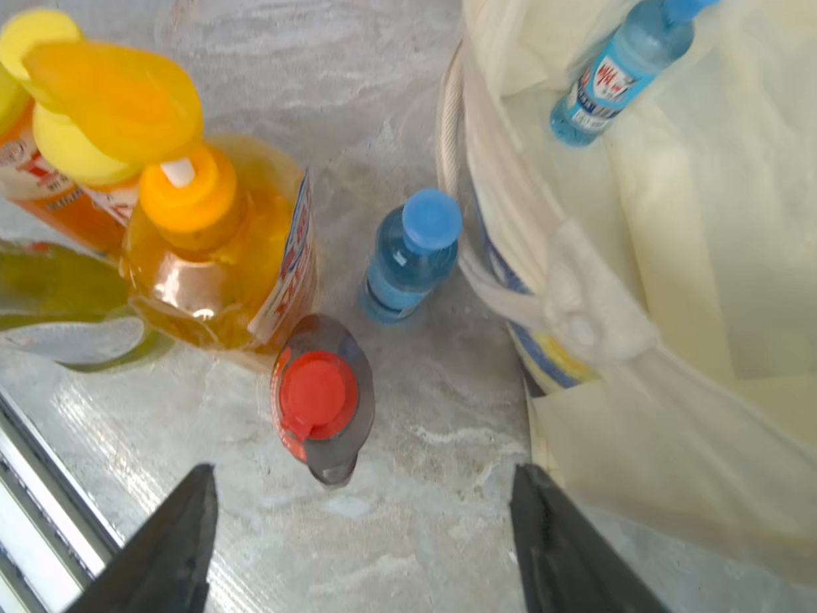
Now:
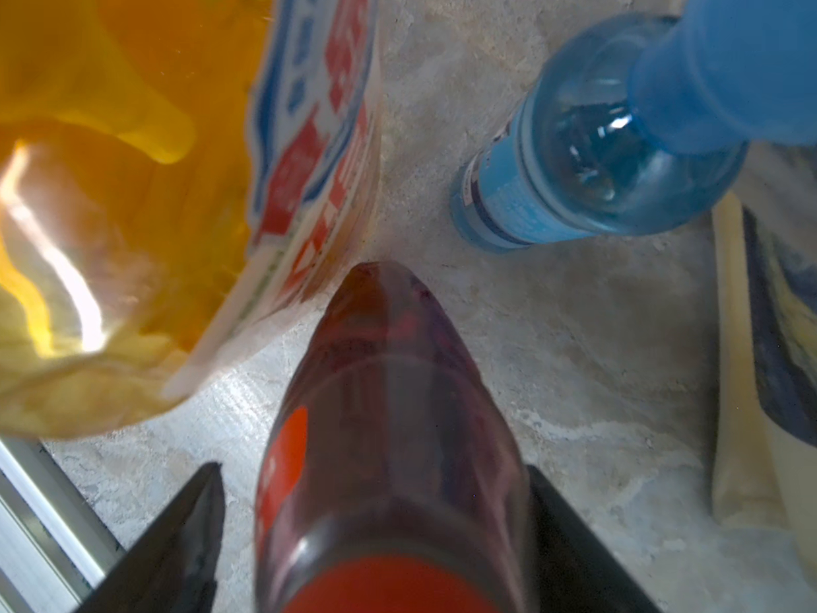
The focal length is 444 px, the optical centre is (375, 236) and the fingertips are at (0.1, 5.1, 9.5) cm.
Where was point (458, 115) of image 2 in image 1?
[362, 245]
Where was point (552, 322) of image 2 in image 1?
[427, 367]
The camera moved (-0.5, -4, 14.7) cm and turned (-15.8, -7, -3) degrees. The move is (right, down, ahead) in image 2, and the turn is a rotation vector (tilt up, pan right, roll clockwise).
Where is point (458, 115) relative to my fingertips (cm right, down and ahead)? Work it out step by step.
In image 1: (362, 245)
Lens distortion: small
Corrected for the turn = (362, 245) rotated by (15.8, 7, 3) degrees = (420, 120)
Parallax in x = 420 − 458 = -38 px
Pixels from centre = 420 − 375 = 45 px
Depth = (focal length × move right − pixels from centre × move ahead) ÷ parallax = (444 × (-0.5) − 45 × 14.7) ÷ (-38) = (-222 − 661.5) ÷ (-38) = -883.5 ÷ (-38) = 23.2 cm
Right of the camera ≈ 4.4 cm
Down from the camera ≈ -5.9 cm
Offset = (right, down, depth) − fingertips = (4.4, -5.9, 23.2) − (0.1, 5.1, 9.5) = (4.3, -11.0, 13.7) cm
Is that point where the fingertips would close? no
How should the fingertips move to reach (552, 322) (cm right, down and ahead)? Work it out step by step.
In image 1: (427, 367)
Lens distortion: small
Corrected for the turn = (427, 367) rotated by (15.8, 7, 3) degrees = (476, 246)
Parallax in x = 476 − 552 = -76 px
Pixels from centre = 476 − 375 = 101 px
Depth = (focal length × move right − pixels from centre × move ahead) ÷ parallax = (444 × (-0.5) − 101 × 14.7) ÷ (-76) = (-222 − 1484.7) ÷ (-76) = -1706.7 ÷ (-76) = 22.5 cm
Right of the camera ≈ 9.0 cm
Down from the camera ≈ 4.1 cm
Offset = (right, down, depth) − fingertips = (9.0, 4.1, 22.5) − (0.1, 5.1, 9.5) = (8.9, -1.0, 13.0) cm
Is that point where the fingertips would close? no
